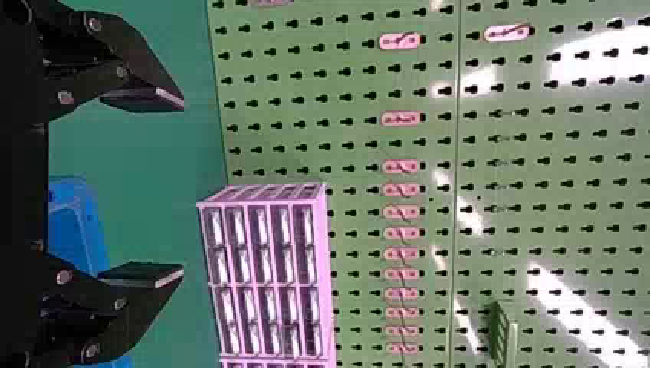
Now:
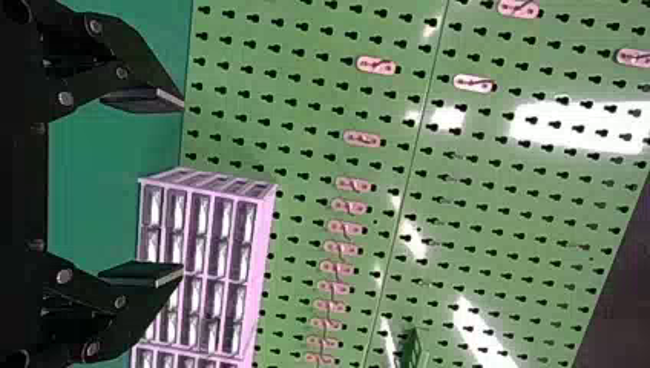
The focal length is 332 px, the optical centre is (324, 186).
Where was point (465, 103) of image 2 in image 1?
[502, 56]
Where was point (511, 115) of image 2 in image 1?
[557, 56]
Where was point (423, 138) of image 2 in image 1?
[464, 103]
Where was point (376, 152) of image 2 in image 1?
[417, 129]
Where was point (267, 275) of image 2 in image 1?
[334, 273]
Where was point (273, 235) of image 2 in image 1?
[331, 233]
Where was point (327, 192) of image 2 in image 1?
[376, 180]
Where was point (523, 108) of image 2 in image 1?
[569, 44]
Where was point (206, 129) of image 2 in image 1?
[246, 144]
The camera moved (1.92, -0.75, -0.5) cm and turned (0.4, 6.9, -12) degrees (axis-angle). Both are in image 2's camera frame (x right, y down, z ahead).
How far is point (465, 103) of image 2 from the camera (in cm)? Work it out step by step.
Match in image 1: (502, 56)
Lens distortion: small
With the camera's turn undone = (502, 56) rotated by (-0.4, -6.9, 12) degrees = (474, 99)
Disparity in x = 474 - 465 = 9 px, too small to triangulate
Depth by eye ~ 67.6 cm
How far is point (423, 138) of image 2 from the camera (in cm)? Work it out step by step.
Match in image 1: (464, 103)
Lens distortion: small
With the camera's turn undone = (464, 103) rotated by (-0.4, -6.9, 12) degrees = (432, 134)
Disparity in x = 432 - 423 = 9 px, too small to triangulate
Depth by eye ~ 69.6 cm
